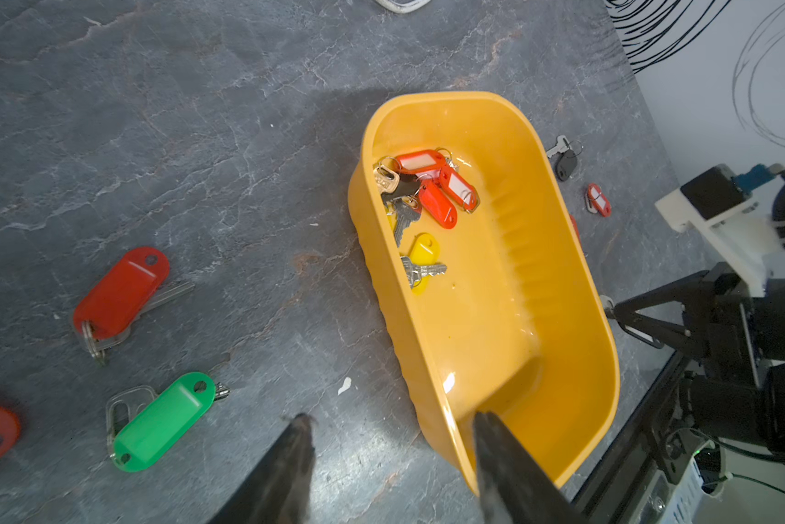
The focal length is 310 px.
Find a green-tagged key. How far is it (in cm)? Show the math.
Pixel: (150, 434)
Edges: (149, 403), (180, 437)
Size in the image = sqrt((180 - 149)**2 + (437 - 403)**2) = 46 px
Physical size ~ 2.2 cm
Distance = focal length * physical size / size in the image = 310 * 2.2 / 46 = 14.8 cm
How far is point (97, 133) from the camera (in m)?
0.17
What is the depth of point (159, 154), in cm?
18.4
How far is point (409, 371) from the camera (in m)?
0.20
